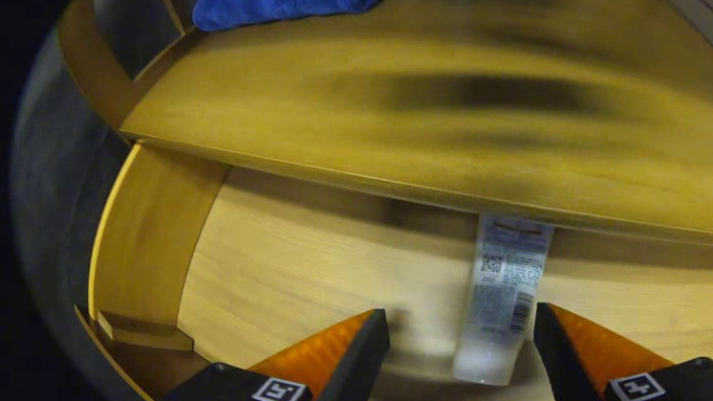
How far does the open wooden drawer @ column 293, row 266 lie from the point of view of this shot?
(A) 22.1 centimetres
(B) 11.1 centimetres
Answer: A
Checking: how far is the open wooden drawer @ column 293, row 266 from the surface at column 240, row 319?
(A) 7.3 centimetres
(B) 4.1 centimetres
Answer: A
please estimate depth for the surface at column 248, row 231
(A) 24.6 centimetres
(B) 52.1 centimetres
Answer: A
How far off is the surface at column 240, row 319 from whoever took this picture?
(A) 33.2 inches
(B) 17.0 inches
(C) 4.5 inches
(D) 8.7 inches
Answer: D
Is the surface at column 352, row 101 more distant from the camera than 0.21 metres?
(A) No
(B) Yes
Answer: A
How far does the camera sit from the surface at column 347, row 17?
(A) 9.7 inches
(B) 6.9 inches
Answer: B
